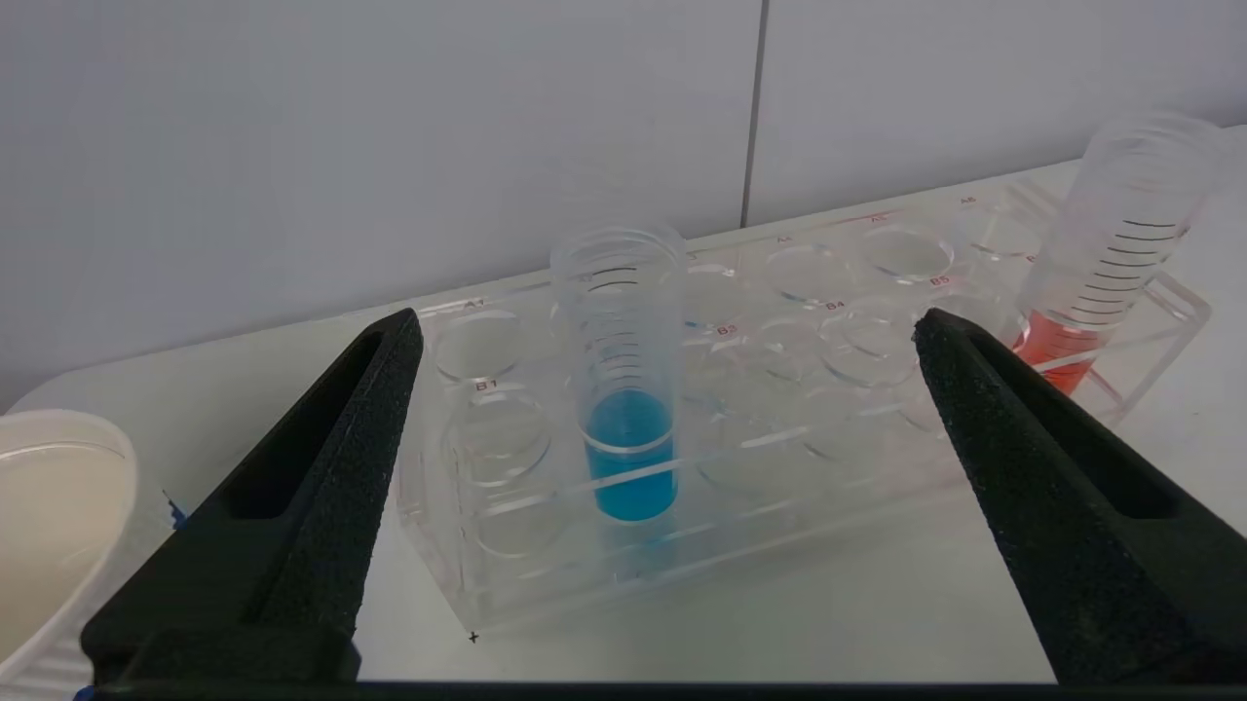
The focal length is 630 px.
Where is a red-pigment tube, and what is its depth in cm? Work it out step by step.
Position in the image: (1102, 242)
Opposite edges: (1062, 205), (1157, 271)
Apparent span = √((1157 − 1062)² + (271 − 205)²) = 116 px
Real span ≈ 3.0 cm
Depth = focal length × real span ÷ apparent span = 630 × 3.0 ÷ 116 = 16.3 cm
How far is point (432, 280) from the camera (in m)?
0.335
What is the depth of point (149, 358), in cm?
31.6
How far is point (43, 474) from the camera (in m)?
0.177
